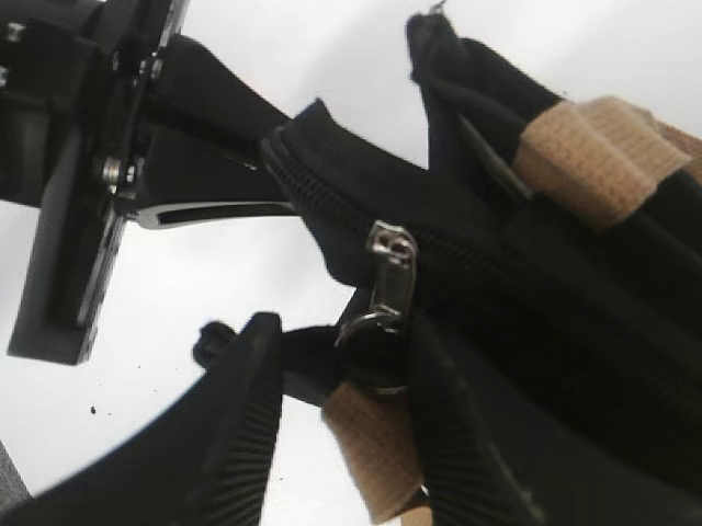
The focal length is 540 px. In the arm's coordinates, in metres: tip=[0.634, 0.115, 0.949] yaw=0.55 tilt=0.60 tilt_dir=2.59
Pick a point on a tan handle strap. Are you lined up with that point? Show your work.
Tan handle strap: at (373, 450)
Going straight down, the gripper lands at: (348, 356)
Gap right in the picture ≈ 0.008 m
Gap up in the picture ≈ -0.018 m
Picture right, in the arm's axes = (cos(yaw), sin(yaw)) = (cos(0.55), sin(0.55)) = (0.853, 0.523)
Picture up, in the arm's axes = (-sin(yaw), cos(yaw)) = (-0.523, 0.853)
Move = gap right * picture right + gap up * picture up = 0.008 * (0.853, 0.523) + (-0.018) * (-0.523, 0.853) = (0.016, -0.011) m
Goal = tip + move = (0.634, 0.115) + (0.016, -0.011) = (0.650, 0.104) m
Length of the move = sqrt(0.016^2 + (-0.011)^2) = 0.019 m
Lined up (within 0.02 m)? 0.019 < 0.02, so yes
